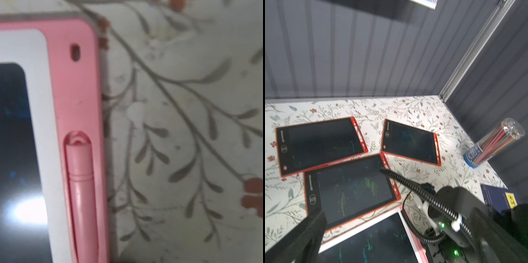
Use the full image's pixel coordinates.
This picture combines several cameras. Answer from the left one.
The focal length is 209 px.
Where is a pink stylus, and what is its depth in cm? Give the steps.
Position in the image: (84, 206)
Edge pixels: (71, 217), (96, 214)
Apparent size = √((96 − 71)² + (217 − 214)²) = 25 px
Actual size ≈ 1.0 cm
Distance from the camera = focal length × actual size ÷ apparent size = 209 × 1.0 ÷ 25 = 8.4 cm
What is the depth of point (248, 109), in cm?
7.1
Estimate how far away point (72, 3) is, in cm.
6.5
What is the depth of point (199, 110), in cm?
7.2
